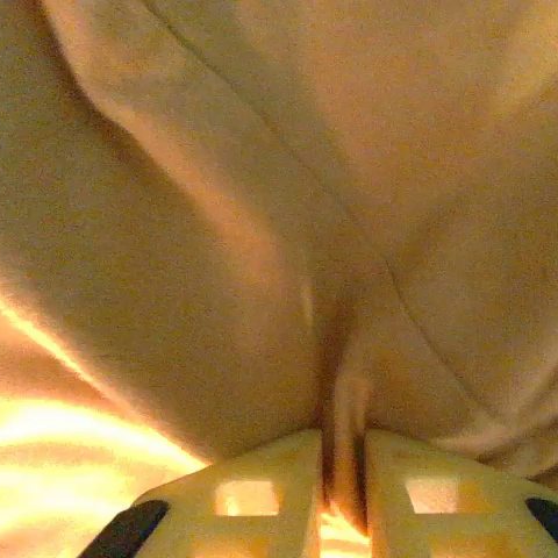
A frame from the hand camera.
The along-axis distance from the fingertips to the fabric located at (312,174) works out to 1.2 cm.
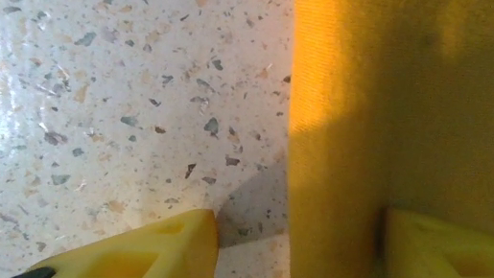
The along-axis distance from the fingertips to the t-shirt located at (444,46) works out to 0.8 cm.
